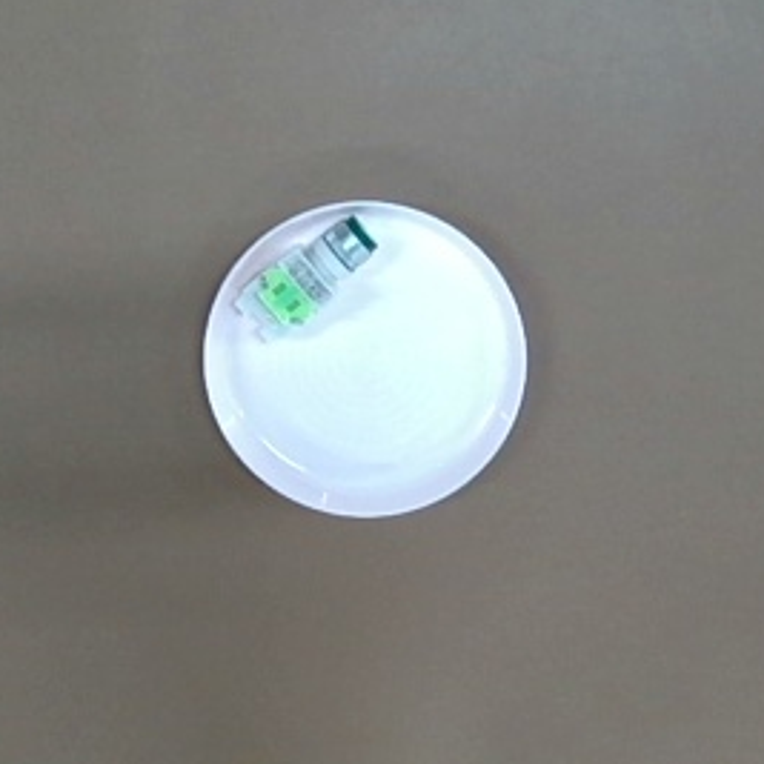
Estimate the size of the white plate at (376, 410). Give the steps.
Actual span ≈ 18.4 cm
Edges: (204, 359), (525, 359)
Span in the image = 525 − 204 = 321 px
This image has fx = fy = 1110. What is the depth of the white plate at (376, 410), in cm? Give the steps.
Distance = focal length × actual span / span in the image = 1110 × 18.4 / 321 = 63.6 cm
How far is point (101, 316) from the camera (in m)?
0.64
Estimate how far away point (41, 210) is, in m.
0.63
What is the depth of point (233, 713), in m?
0.71
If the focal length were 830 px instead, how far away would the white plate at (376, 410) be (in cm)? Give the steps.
Distance = focal length × actual span / span in the image = 830 × 18.4 / 321 = 47.6 cm
